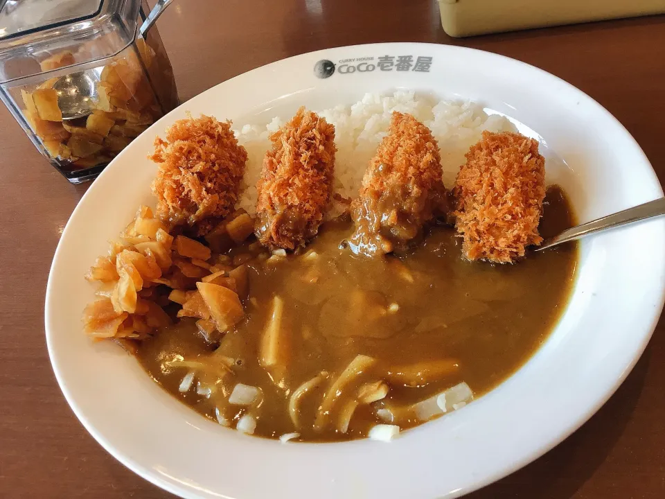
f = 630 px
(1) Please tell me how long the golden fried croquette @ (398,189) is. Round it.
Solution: ~6 cm
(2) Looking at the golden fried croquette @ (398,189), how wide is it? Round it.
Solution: ~4 cm
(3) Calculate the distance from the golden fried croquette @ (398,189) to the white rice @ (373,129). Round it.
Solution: ~7 cm
